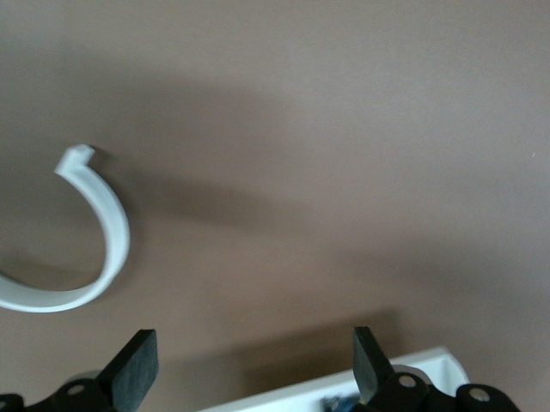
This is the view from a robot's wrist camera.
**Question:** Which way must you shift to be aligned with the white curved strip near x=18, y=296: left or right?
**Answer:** It's left for the white curved strip near x=18, y=296.

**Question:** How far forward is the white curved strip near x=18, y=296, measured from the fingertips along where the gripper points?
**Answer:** Around 6.1 in forward.

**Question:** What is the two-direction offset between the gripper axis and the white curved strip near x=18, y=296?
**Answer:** It's 9.6 in left and 1.4 in down in the gripper's frame.

